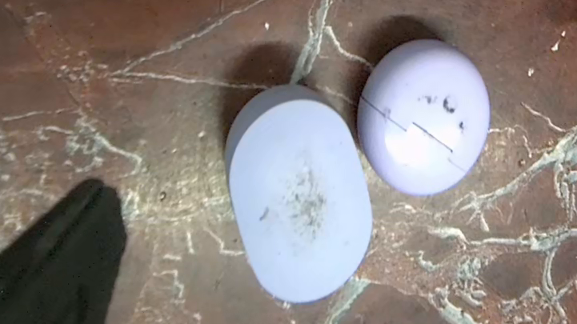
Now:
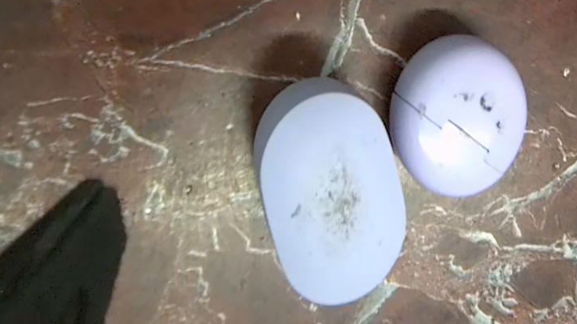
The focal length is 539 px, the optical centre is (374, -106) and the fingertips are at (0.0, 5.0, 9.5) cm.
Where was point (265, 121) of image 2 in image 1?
[235, 128]
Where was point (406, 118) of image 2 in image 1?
[372, 122]
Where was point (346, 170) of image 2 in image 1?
[312, 174]
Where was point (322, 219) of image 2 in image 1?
[290, 221]
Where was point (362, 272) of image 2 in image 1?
[329, 270]
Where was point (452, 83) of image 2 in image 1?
[416, 87]
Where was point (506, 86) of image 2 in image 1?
[468, 87]
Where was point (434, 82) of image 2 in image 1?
[399, 86]
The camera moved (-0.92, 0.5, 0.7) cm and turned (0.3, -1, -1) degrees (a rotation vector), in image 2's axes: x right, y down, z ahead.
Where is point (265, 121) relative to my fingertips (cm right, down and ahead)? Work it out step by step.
Match in image 1: (235, 128)
Lens distortion: small
Corrected for the turn = (235, 128) rotated by (-0.3, 1, 1) degrees = (241, 128)
Parallax in x = 241 - 265 = -24 px
Pixels from centre = 241 - 374 = -133 px
Depth = (focal length × move right - pixels from centre × move ahead) / parallax = (539 × (-0.92) - (-133) × 0.7) / (-24) = (-495.88 - (-93.1)) / (-24) = -402.78 / (-24) = 16.8 cm
Right of the camera ≈ -3.4 cm
Down from the camera ≈ 6.6 cm
Offset = (right, down, depth) - fingertips = (-3.4, 6.6, 16.8) - (0.0, 5.0, 9.5) = (-3.4, 1.6, 7.3) cm
Between the fingers? no
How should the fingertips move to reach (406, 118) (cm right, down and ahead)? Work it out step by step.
Match in image 1: (372, 122)
Lens distortion: small
Corrected for the turn = (372, 122) rotated by (-0.3, 1, 1) degrees = (377, 125)
Parallax in x = 377 - 406 = -29 px
Pixels from centre = 377 - 374 = 3 px
Depth = (focal length × move right - pixels from centre × move ahead) / parallax = (539 × (-0.92) - 3 × 0.7) / (-29) = (-495.88 - 2.1) / (-29) = -497.98 / (-29) = 17.2 cm
Right of the camera ≈ 1.0 cm
Down from the camera ≈ 6.7 cm
Offset = (right, down, depth) - fingertips = (1.0, 6.7, 17.2) - (0.0, 5.0, 9.5) = (1.0, 1.7, 7.7) cm
Between the fingers? no
